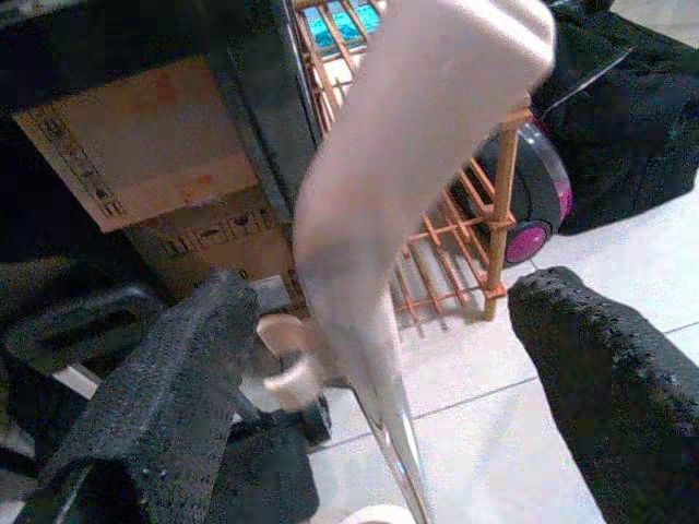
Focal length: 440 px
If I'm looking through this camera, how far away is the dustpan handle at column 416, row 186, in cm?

5.7 cm, roughly.

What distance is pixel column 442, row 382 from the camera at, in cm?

Around 78.3 cm.

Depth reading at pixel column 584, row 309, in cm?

Roughly 7.7 cm.

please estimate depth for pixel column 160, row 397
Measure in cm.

Somewhere near 6.2 cm.

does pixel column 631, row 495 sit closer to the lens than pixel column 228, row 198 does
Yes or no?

Yes

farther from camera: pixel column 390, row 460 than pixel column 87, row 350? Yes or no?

No

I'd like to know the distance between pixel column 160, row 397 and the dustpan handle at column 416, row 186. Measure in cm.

~4.5 cm

